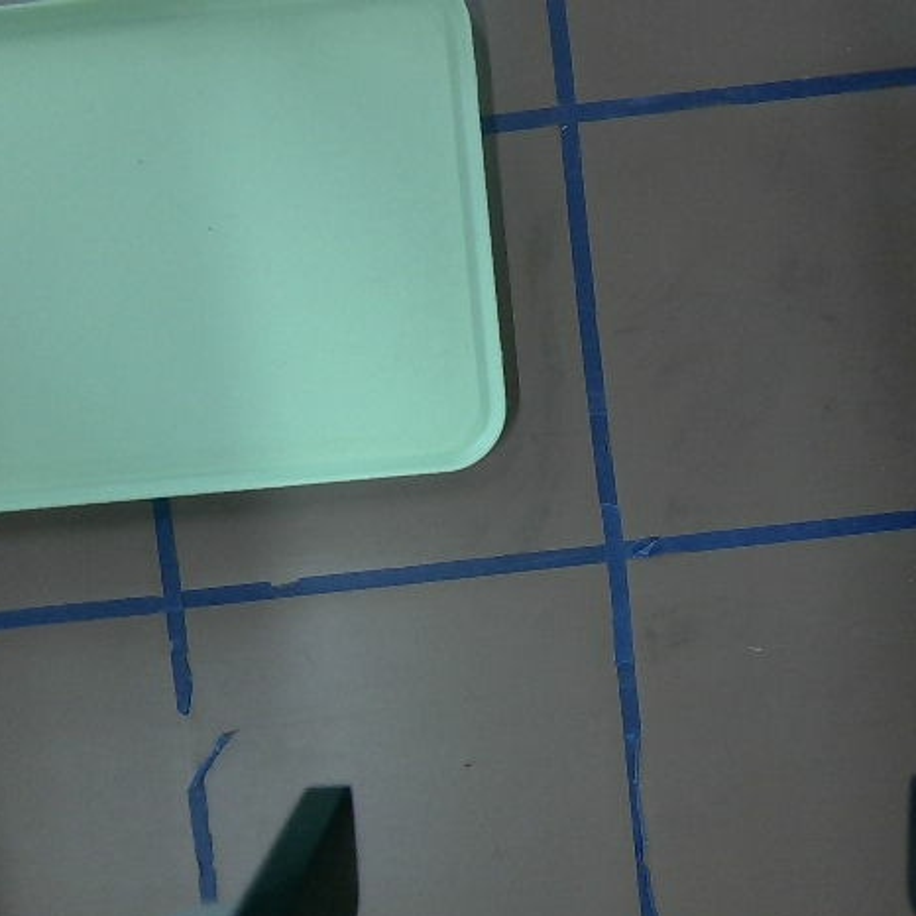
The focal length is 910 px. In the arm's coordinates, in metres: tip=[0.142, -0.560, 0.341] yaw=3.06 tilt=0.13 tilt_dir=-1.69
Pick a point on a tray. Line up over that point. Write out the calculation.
Tray: pixel (211, 260)
Going straight down, the gripper lands at: (584, 595)
Error right in the image ≈ -0.198 m
Error up in the image ≈ 0.187 m
Image right, in the arm's axes = (cos(yaw), sin(yaw)) = (cos(3.06), sin(3.06)) = (-0.997, 0.082)
Image up, in the arm's axes = (-sin(yaw), cos(yaw)) = (-0.082, -0.997)
Move = error right × image right + error up × image up = -0.198 × (-0.997, 0.082) + 0.187 × (-0.082, -0.997) = (0.182, -0.203) m
Target = tip + move = (0.142, -0.560) + (0.182, -0.203) = (0.324, -0.763) m
Distance to move = √(0.182² + (-0.203)²) = 0.273 m
Lined up before the move (within 0.02 m)? 0.273 ≥ 0.02, so no
